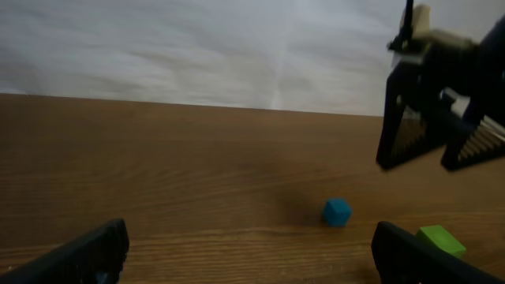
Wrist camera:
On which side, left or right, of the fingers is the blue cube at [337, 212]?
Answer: That's right.
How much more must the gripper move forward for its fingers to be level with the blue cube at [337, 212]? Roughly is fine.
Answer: Close to 20 cm.
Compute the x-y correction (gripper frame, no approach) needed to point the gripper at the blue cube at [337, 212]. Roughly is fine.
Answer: It's 11 cm to the right and 16 cm down in the gripper's frame.
